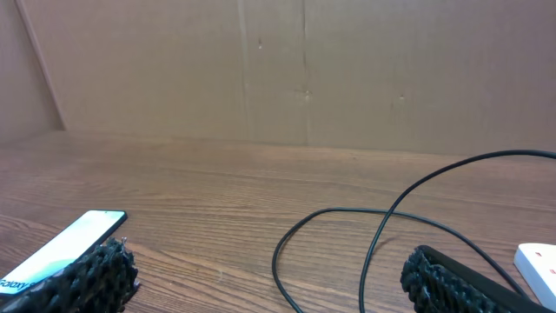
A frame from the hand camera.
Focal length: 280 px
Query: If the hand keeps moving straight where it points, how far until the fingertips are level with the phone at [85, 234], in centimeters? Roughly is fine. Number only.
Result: 24
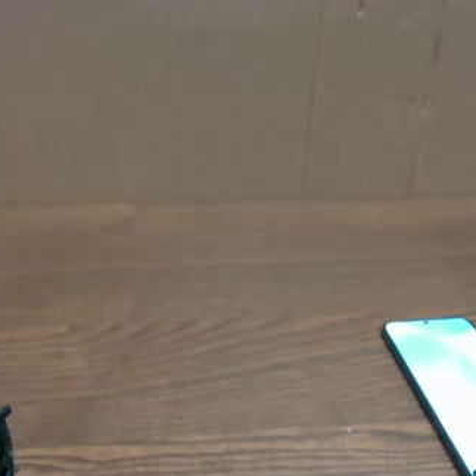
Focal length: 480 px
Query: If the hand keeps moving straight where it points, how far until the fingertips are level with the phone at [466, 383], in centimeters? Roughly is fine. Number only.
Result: 19
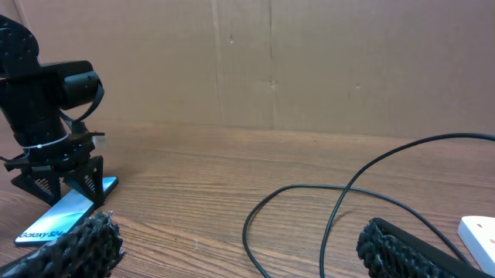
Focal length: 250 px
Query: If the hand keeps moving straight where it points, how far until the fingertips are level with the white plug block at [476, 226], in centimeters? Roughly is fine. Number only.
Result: 15
